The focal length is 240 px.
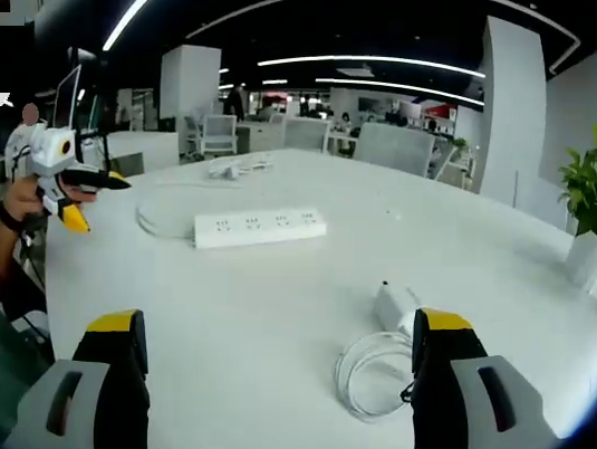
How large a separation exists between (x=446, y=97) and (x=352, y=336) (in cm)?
492.6

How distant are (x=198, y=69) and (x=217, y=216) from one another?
4.451m

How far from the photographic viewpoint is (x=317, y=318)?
0.224 m

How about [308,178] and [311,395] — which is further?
[308,178]

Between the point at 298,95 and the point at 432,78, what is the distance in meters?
2.945

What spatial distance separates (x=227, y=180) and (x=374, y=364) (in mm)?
586

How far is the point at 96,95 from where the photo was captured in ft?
3.111

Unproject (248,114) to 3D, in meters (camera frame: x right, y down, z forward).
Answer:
(-1.028, -2.310, 4.504)

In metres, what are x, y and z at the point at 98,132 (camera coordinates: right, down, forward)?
(-1.393, -0.638, 1.119)

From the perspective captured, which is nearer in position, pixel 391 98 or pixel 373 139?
pixel 373 139

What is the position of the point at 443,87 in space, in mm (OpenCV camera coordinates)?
(2825, -2515, 3295)

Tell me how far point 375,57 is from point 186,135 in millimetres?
3793

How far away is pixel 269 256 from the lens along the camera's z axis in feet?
1.051

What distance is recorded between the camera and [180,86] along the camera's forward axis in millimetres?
3228

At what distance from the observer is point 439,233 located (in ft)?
1.412

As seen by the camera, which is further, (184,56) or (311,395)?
(184,56)

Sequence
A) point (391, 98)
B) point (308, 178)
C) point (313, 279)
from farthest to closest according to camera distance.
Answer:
point (391, 98) → point (308, 178) → point (313, 279)

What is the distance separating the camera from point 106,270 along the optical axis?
0.771 feet

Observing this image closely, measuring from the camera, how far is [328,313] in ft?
0.762

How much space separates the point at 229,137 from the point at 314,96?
2797mm

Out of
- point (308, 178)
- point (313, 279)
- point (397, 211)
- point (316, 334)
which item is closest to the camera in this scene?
point (316, 334)

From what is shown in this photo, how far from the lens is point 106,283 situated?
0.216 metres

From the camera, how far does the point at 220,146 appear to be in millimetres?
2904
